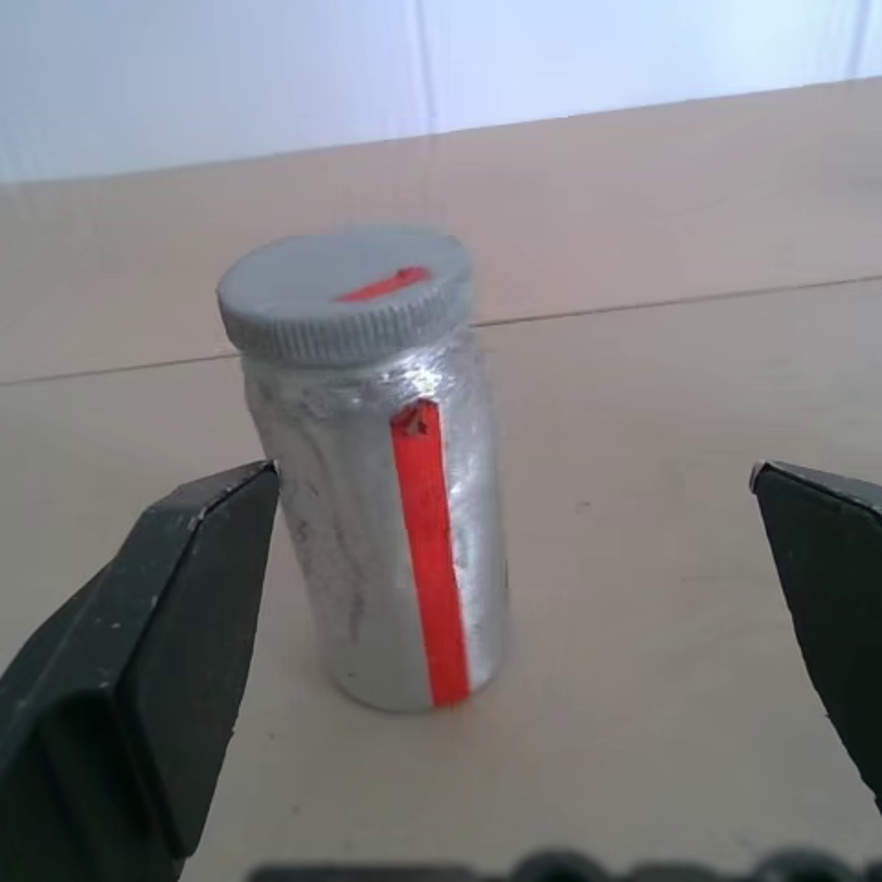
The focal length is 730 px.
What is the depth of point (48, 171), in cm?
70.4
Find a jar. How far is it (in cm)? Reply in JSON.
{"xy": [386, 535], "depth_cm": 14.9}
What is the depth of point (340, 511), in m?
0.15
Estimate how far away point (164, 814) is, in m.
0.07
